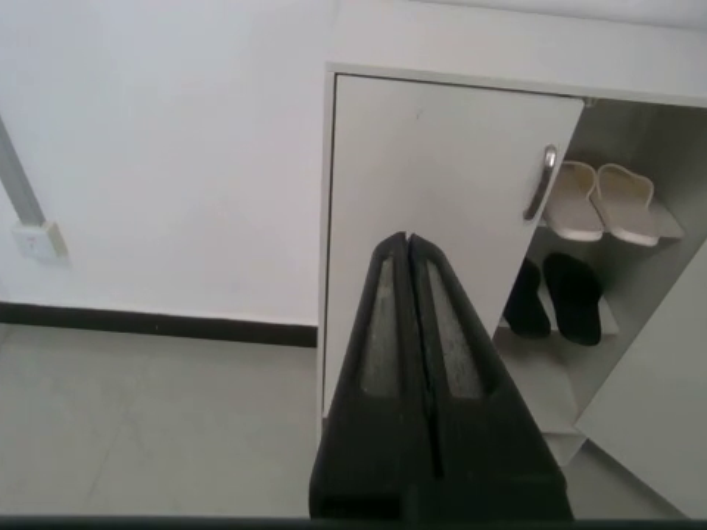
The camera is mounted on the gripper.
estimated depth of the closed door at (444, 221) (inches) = 21.2
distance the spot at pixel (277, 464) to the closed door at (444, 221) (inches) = 24.3
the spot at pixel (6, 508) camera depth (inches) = 31.1
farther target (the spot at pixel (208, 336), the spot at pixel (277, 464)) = spot at pixel (208, 336)
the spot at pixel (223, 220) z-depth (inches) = 35.2
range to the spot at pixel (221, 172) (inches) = 32.6
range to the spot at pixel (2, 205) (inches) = 35.4
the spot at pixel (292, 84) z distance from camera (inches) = 28.6
